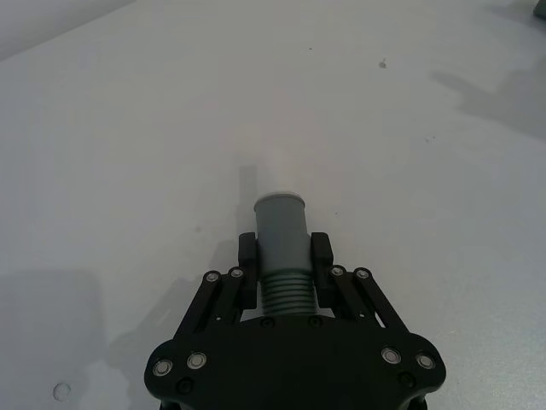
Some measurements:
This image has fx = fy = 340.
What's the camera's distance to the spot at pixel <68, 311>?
Approximately 153 mm
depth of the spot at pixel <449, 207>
Approximately 193 mm
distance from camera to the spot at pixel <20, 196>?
Approximately 174 mm
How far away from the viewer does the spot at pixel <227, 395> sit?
Approximately 89 mm
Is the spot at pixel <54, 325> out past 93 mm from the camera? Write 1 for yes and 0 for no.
1
